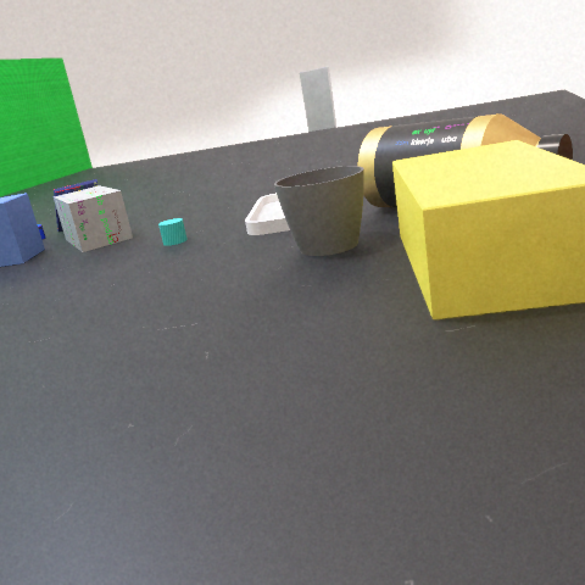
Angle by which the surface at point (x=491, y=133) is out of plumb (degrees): 40 degrees
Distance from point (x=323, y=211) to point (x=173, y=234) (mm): 172 millimetres
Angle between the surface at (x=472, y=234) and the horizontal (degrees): 90 degrees
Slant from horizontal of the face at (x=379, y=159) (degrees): 67 degrees
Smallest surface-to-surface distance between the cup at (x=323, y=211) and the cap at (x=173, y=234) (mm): 124 millimetres
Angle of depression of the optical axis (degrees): 20 degrees
